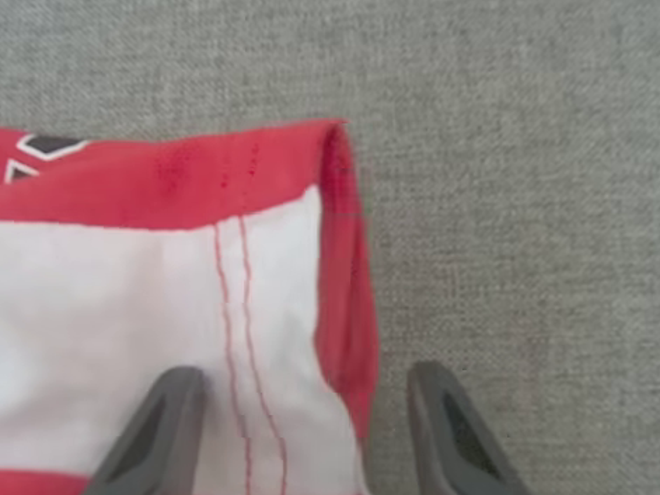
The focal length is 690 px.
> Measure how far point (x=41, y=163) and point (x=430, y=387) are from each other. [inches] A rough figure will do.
It's about 3 in.
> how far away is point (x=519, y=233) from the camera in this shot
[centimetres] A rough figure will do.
The camera is 12 cm from point (x=519, y=233).
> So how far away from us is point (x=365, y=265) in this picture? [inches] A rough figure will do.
That's 5 in.
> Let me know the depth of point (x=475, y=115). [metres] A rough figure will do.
Estimated at 0.12 m.
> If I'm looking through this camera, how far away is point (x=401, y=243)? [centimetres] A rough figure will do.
Roughly 12 cm.
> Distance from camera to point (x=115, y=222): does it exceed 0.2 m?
No.
